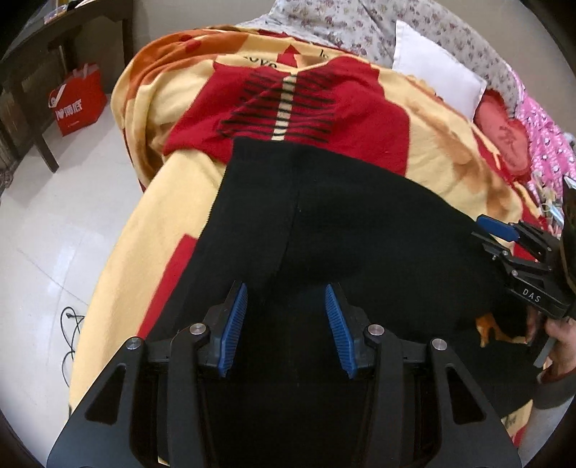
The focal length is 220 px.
Would you say the point at <146, 388> lies more than 10 cm from where the camera is?
Nope.
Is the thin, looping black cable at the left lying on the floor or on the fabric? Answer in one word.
Floor
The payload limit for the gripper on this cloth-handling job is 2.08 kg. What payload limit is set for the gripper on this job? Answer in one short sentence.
The gripper's payload limit is 2.08 kg.
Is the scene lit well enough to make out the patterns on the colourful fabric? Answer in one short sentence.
Yes, the light is bright enough to see the patterns clearly.
Farther one, the spot near <323, 223> or the blanket near <424, 144>?
blanket
Give me the depth of the point at <383, 189>. Measure in centimeters. Number only.
16.8
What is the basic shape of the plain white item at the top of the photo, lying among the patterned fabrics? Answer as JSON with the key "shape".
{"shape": "rectangle"}
